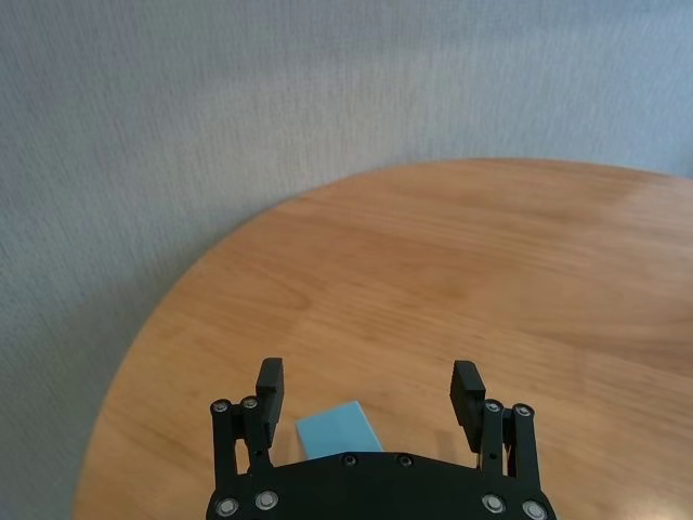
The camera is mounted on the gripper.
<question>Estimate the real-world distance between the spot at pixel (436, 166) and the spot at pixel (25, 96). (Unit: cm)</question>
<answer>Approx. 37.7 cm</answer>
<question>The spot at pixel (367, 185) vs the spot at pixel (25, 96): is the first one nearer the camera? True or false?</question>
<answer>False</answer>
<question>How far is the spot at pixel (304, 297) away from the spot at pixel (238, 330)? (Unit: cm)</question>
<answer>Approx. 5.2 cm</answer>
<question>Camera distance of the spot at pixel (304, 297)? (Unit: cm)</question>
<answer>Approx. 30.3 cm</answer>
